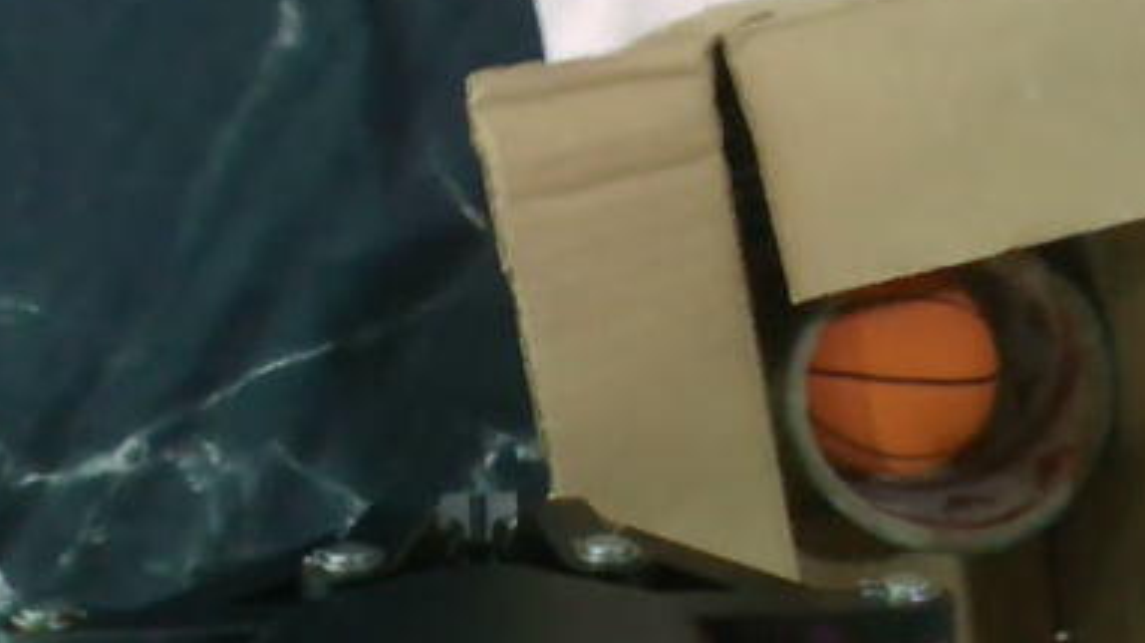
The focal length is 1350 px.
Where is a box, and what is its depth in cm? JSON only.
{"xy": [1095, 124], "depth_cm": 28.1}
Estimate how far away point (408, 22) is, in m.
0.411
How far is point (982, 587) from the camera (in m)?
0.415
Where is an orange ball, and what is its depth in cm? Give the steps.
Position in the image: (901, 381)
Edge pixels: (808, 378), (997, 378)
Size in the image = 997 - 808 = 189 px
True size ≈ 5.1 cm
Distance from the camera = focal length * true size / size in the image = 1350 * 5.1 / 189 = 36.4 cm
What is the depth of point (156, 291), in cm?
41.0
